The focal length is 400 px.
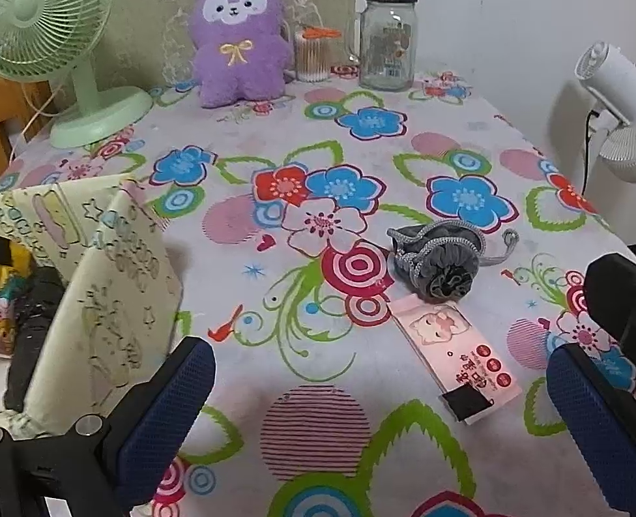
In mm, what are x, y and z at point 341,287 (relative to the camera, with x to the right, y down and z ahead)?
(15, 20, 267)

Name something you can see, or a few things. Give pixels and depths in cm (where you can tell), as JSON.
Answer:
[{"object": "pink tissue packet", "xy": [459, 353], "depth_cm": 21.1}, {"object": "grey drawstring pouch", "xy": [440, 257], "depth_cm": 22.7}, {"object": "green desk fan", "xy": [49, 19]}, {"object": "purple plush toy", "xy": [241, 38], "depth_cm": 46.3}, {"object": "pale yellow fabric box", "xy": [16, 312]}, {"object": "cotton swab jar", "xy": [314, 55], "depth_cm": 52.6}]

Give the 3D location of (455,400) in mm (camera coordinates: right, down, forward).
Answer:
(69, 75, 191)

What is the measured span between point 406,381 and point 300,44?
19.10 inches

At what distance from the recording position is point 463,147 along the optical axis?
0.395 m

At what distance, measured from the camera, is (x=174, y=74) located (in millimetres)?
597

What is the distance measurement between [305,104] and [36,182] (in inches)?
14.51

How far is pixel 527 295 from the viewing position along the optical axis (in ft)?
0.814

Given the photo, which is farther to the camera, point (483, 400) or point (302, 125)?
point (302, 125)

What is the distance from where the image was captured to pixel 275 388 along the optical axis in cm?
21.8

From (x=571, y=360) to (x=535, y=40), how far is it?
0.765 m

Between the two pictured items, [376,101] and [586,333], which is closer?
[586,333]

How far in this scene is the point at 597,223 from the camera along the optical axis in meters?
0.294

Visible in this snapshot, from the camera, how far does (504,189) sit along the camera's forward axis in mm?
338

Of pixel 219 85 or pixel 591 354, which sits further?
pixel 219 85

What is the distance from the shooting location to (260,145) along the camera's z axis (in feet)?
1.371

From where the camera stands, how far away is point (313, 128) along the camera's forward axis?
0.441 metres

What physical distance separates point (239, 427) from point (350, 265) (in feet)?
0.447
